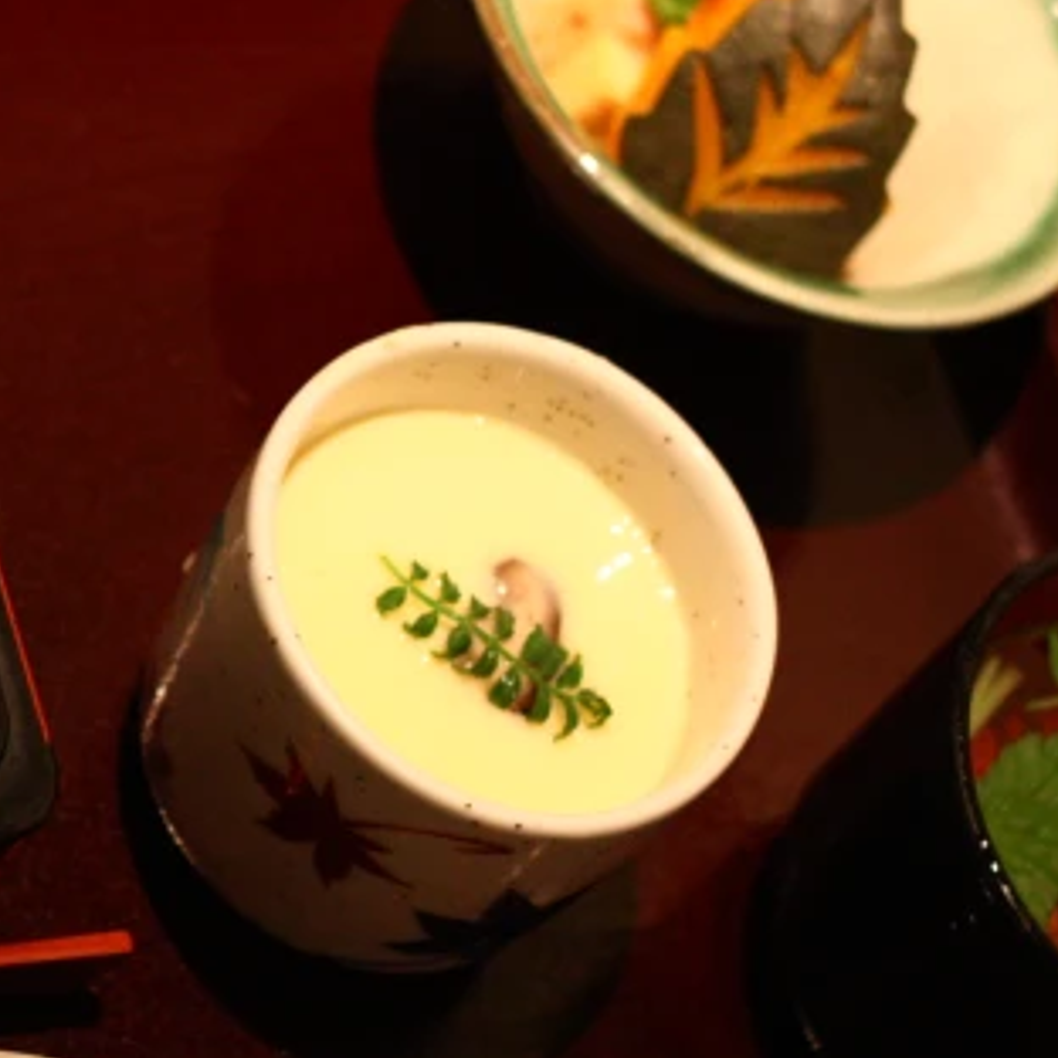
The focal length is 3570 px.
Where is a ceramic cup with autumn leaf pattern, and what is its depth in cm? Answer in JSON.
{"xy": [364, 788], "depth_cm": 52.0}
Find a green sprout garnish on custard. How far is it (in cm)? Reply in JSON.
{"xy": [493, 649], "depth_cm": 54.5}
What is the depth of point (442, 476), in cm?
56.4
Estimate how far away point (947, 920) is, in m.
0.55
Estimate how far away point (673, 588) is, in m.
0.56
